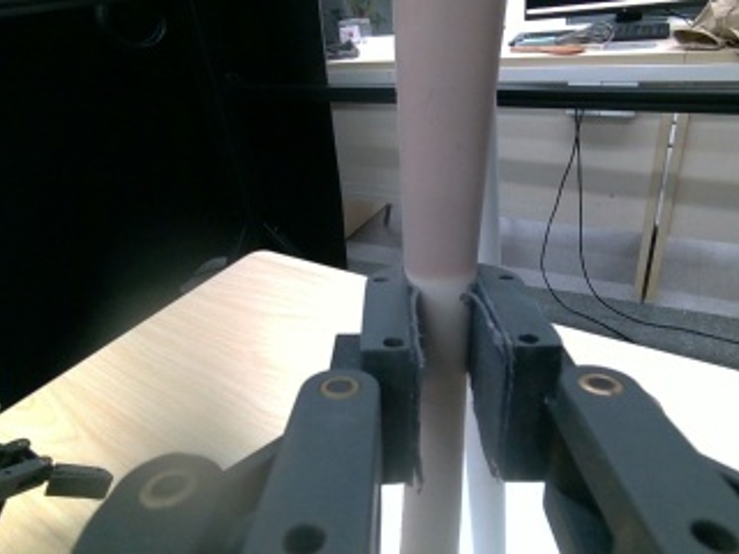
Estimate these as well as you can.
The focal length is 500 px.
Work out how far the point at (590, 116) is from the camera's viewpoint. Tell me briefly.
Answer:
Around 1.386 metres.
is the camera less than 2 metres away from the point at (8, 215)
Answer:
yes
Who is nearer to the camera, the point at (135, 342) or the point at (146, 54)? Tell me briefly.
Answer:
I'd say the point at (135, 342).
Is the point at (488, 310) set back farther from the camera than the point at (638, 322)?
Answer:
no
How far off is the point at (301, 379) from whoever took this picture? Tell me briefly.
Answer:
About 0.519 metres from the camera.
